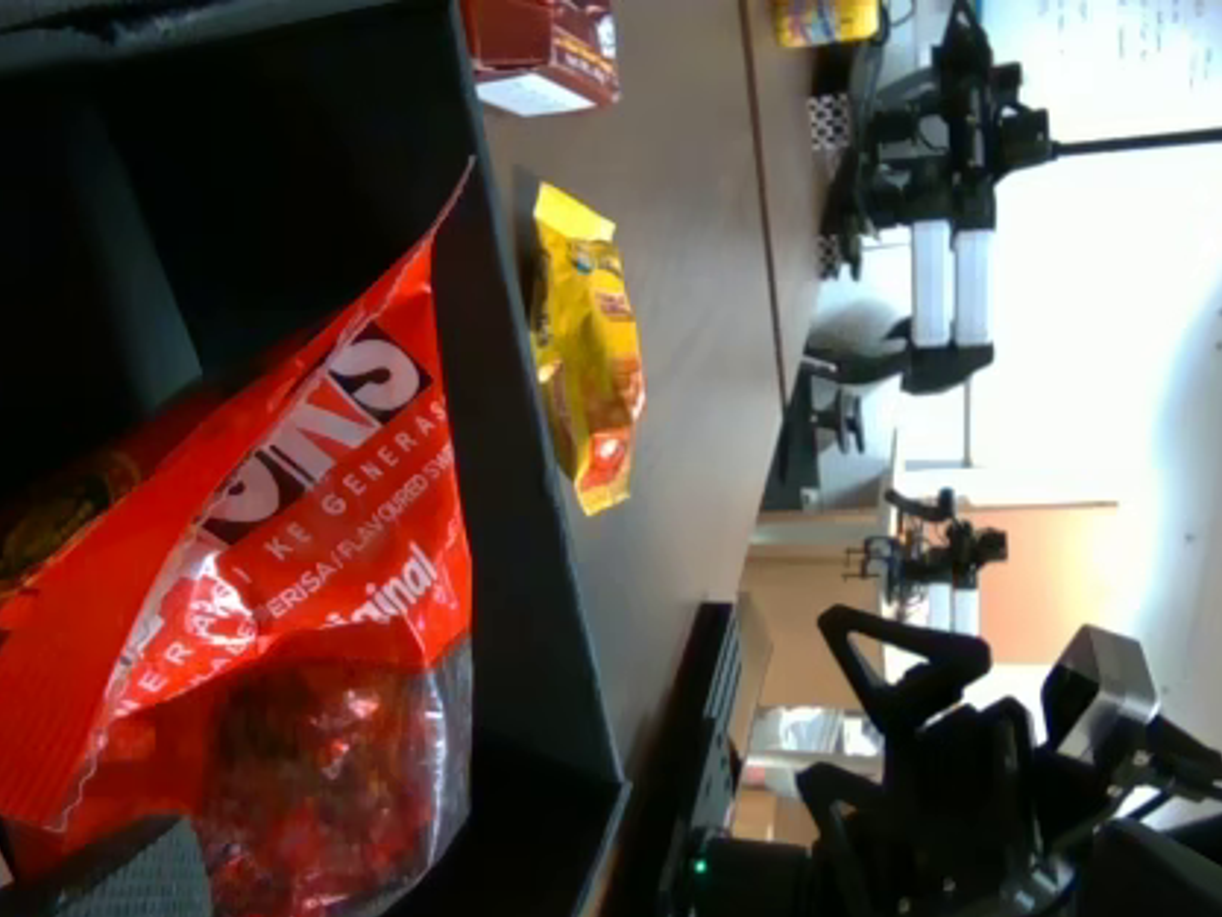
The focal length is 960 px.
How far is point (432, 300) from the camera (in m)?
0.174
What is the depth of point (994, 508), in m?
3.628
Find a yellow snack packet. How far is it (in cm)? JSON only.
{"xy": [587, 355], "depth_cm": 36.5}
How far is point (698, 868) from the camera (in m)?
0.481
